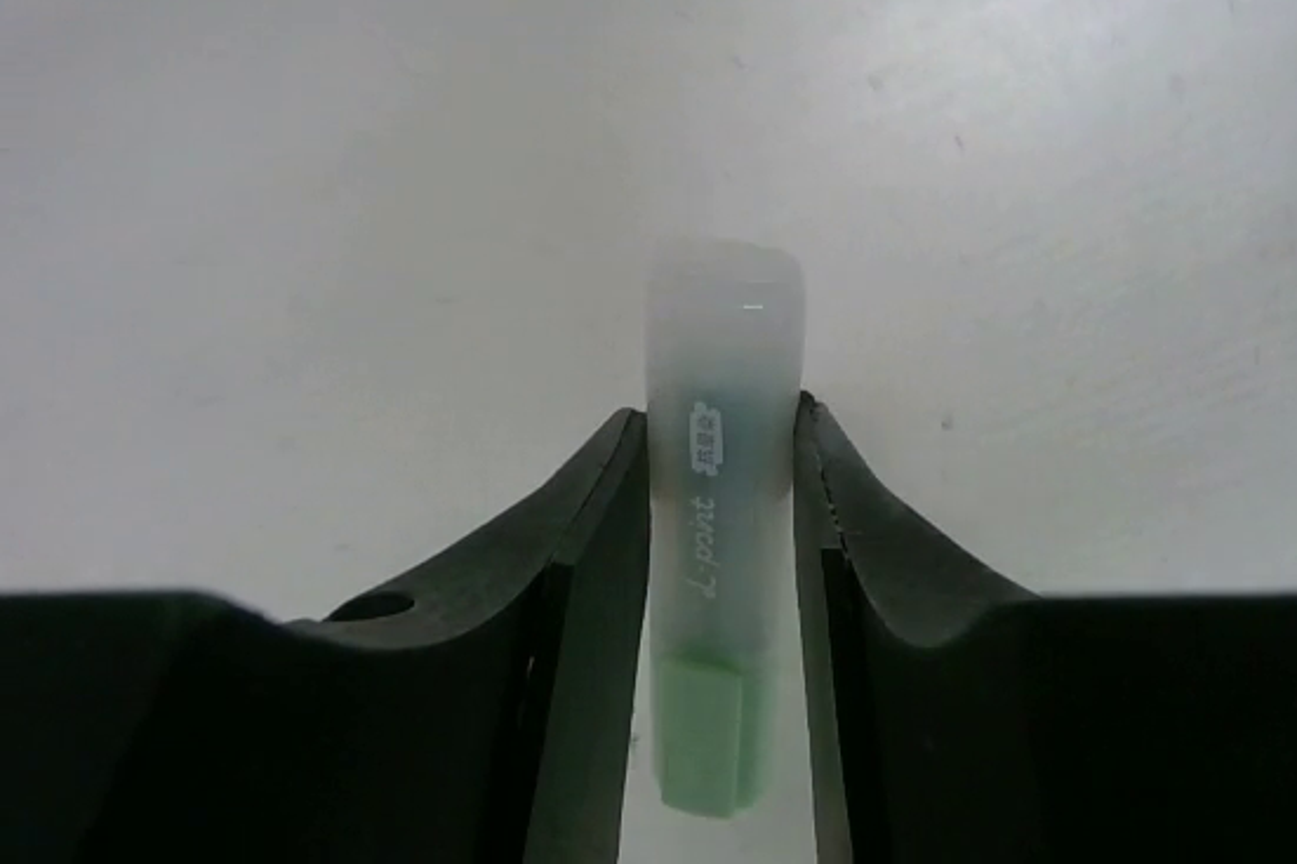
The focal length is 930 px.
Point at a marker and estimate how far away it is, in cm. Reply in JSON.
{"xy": [716, 488], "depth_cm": 15.1}
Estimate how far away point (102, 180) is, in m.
0.30
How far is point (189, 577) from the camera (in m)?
0.29
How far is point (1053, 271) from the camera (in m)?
0.24
